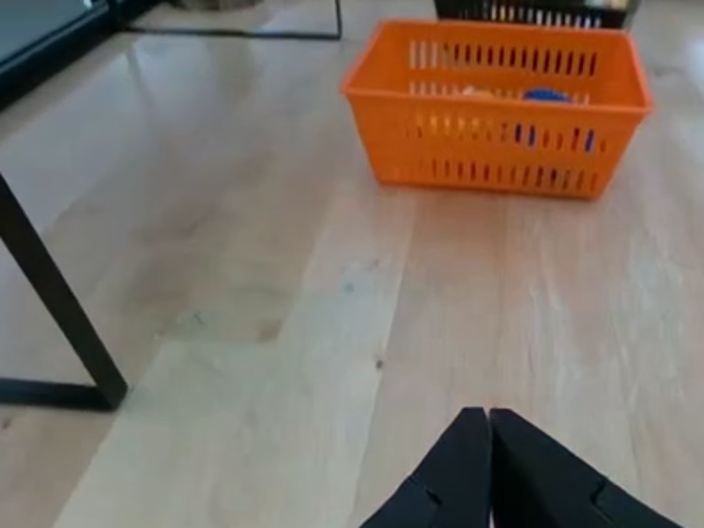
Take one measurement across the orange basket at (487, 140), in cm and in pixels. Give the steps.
True size ≈ 14.5 cm
Opposite edges: (349, 98), (644, 117)
Size in pixels = sqrt((644 - 349)^2 + (117 - 98)^2) = 296 px
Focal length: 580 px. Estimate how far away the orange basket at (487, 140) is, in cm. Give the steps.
Distance from the camera = focal length * true size / size in pixels = 580 * 14.5 / 296 = 28.4 cm
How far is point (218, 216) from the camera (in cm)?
31.7
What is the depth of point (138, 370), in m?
0.237
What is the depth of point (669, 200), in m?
0.328
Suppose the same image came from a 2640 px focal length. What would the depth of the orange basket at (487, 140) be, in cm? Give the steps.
Distance from the camera = focal length * true size / size in pixels = 2640 * 14.5 / 296 = 129.3 cm
